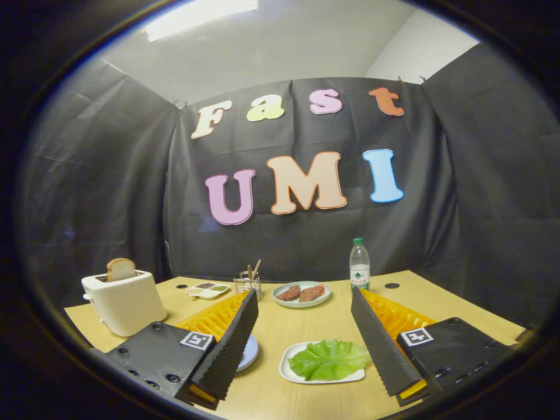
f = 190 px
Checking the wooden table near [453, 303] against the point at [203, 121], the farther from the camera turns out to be the point at [203, 121].
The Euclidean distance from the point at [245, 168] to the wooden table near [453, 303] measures 112.2 cm.
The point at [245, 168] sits 102.0 cm from the camera.
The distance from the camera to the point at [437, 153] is 73.2 cm.
